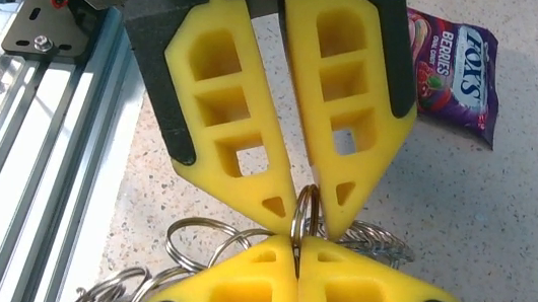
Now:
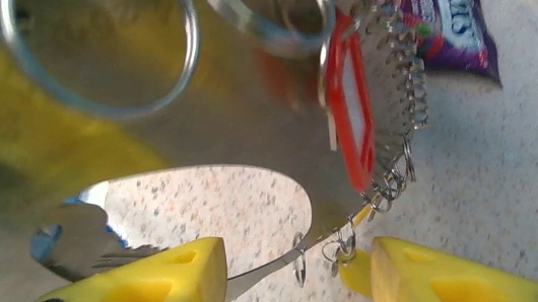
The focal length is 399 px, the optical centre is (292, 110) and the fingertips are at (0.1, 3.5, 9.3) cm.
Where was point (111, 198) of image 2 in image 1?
[125, 185]
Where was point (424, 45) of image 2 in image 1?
[432, 96]
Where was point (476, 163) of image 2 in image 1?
[449, 218]
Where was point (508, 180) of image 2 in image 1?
[472, 240]
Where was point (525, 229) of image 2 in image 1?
[475, 287]
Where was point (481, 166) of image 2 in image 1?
[453, 222]
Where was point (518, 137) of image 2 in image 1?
[492, 201]
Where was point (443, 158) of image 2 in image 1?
[421, 207]
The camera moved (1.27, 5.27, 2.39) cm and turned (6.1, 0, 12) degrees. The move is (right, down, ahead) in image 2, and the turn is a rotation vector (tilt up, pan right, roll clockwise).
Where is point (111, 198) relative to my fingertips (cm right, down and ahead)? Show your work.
In image 1: (125, 185)
Lens distortion: small
With the camera's turn undone = (125, 185) rotated by (-6.1, 0, -12) degrees = (144, 264)
Parallax in y = 264 - 198 = 66 px
Pixels from centre = 264 - 110 = 154 px
Depth = (focal length · move down - pixels from centre · move ahead) / parallax = (399 · 5.27 - 154 · 2.39) / 66 = (2102.73 - 368.06) / 66 = 1734.67 / 66 = 26.3 cm
Right of the camera = (x - centre x) · depth / focal length = (111 - 292) · 26.3 / 399 = -11.9 cm
Down from the camera = (y - centre y) · depth / focal length = (198 - 110) · 26.3 / 399 = 5.8 cm
From the fingertips = (right, down, depth) - fingertips = (-11.9, 5.8, 26.3) - (0.1, 3.5, 9.3) = (-12.0, 2.3, 17.0) cm
Would closing now pinch that exact spot? no
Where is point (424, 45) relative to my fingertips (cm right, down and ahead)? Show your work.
In image 1: (432, 96)
Lens distortion: small
With the camera's turn undone = (432, 96) rotated by (-6.1, 0, -12) degrees = (430, 109)
Parallax in y = 109 - 45 = 64 px
Pixels from centre = 109 - 110 = -1 px
Depth = (focal length · move down - pixels from centre · move ahead) / parallax = (399 · 5.27 - (-1) · 2.39) / 64 = (2102.73 - (-2.39)) / 64 = 2105.12 / 64 = 32.9 cm
Right of the camera = (x - centre x) · depth / focal length = (424 - 292) · 32.9 / 399 = 10.9 cm
Down from the camera = (y - centre y) · depth / focal length = (45 - 110) · 32.9 / 399 = -5.4 cm
From the fingertips = (right, down, depth) - fingertips = (10.9, -5.4, 32.9) - (0.1, 3.5, 9.3) = (10.8, -8.9, 23.6) cm
Would closing now pinch that exact spot? no
